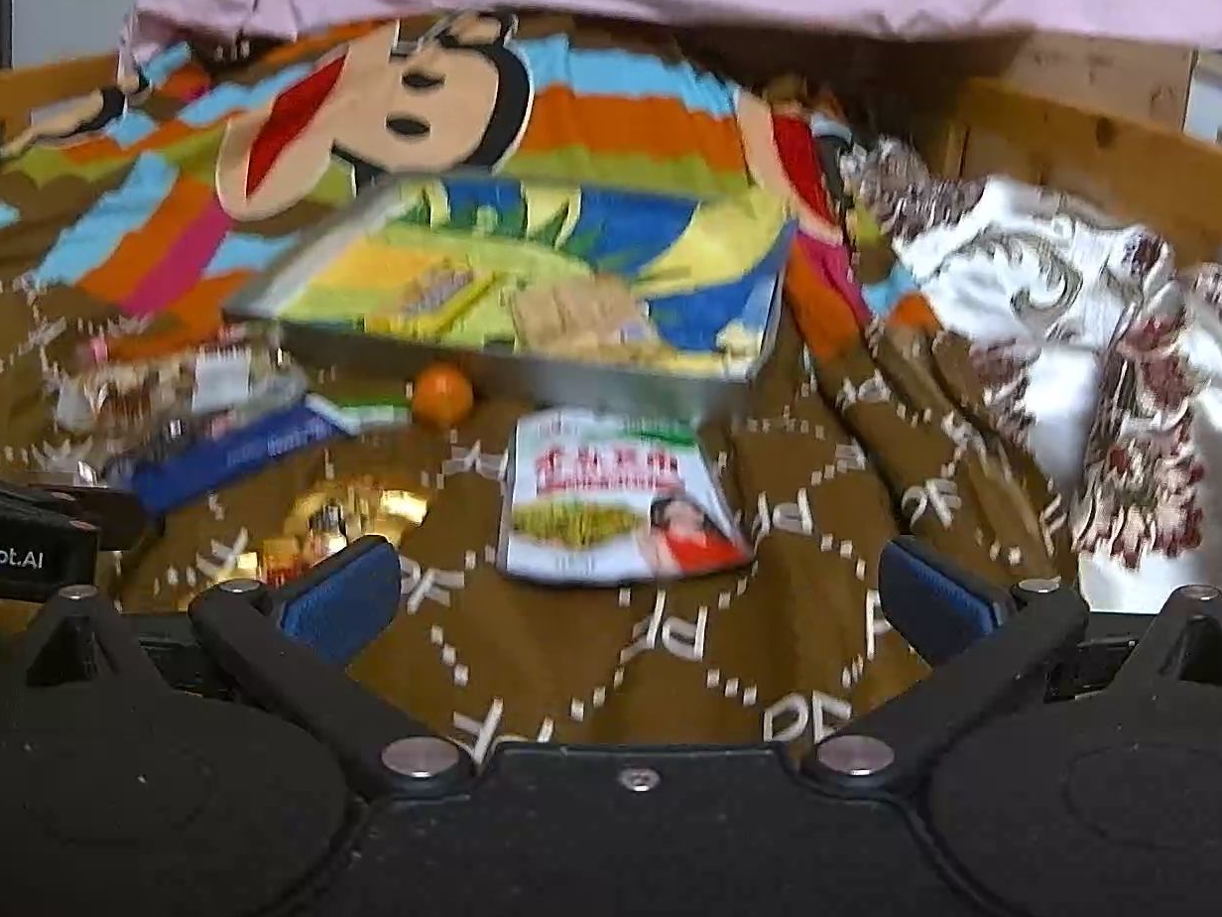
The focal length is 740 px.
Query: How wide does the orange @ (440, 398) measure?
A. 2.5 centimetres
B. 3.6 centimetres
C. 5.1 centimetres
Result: B. 3.6 centimetres
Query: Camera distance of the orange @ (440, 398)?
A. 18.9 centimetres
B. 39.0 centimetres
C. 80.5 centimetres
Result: B. 39.0 centimetres
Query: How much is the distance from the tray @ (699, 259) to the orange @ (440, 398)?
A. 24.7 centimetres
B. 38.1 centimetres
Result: A. 24.7 centimetres
